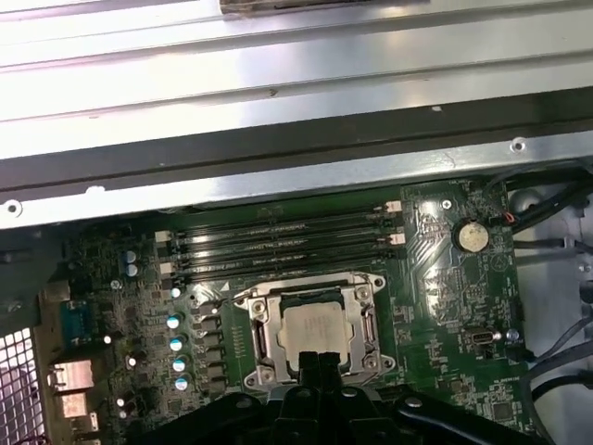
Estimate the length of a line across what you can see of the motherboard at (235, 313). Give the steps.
Real size ≈ 30.2 cm
Opposite edges: (62, 319), (520, 304)
Apparent size = √((520 − 62)² + (319 − 304)²) = 458 px
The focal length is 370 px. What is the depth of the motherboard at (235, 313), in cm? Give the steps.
Distance = focal length × real size ÷ apparent size = 370 × 30.2 ÷ 458 = 24.4 cm
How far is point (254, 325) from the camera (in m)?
0.24
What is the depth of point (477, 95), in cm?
27.6
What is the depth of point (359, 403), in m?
0.11
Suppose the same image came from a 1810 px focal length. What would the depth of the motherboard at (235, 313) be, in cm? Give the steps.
Distance = focal length × real size ÷ apparent size = 1810 × 30.2 ÷ 458 = 119.3 cm
